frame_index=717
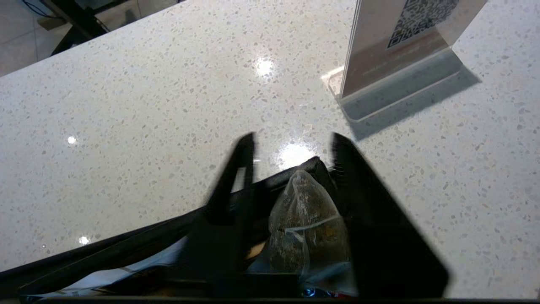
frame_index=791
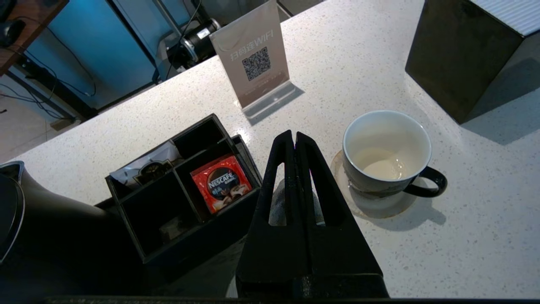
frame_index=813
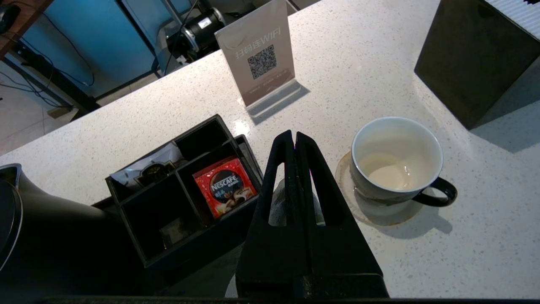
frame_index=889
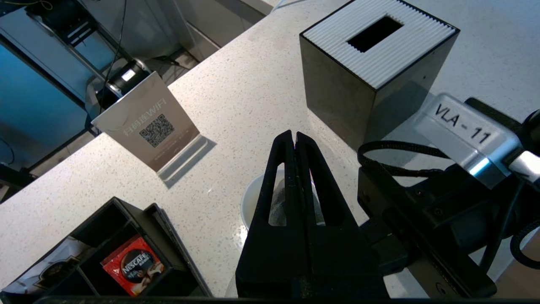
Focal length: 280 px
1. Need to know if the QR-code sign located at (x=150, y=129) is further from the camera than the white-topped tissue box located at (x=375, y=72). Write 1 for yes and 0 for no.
1
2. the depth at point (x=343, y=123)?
Looking through the camera, point (x=343, y=123) is about 0.396 m away.
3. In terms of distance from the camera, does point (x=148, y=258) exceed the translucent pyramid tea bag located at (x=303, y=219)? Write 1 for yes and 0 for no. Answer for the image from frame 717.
1
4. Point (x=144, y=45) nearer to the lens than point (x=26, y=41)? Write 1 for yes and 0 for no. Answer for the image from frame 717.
1
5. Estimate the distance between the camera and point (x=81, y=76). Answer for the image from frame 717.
The camera depth at point (x=81, y=76) is 0.272 m.
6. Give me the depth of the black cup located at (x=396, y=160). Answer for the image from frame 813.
Measured from the camera, the black cup located at (x=396, y=160) is 0.358 m away.
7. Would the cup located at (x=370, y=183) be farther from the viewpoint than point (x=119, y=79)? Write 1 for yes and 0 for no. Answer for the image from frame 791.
0
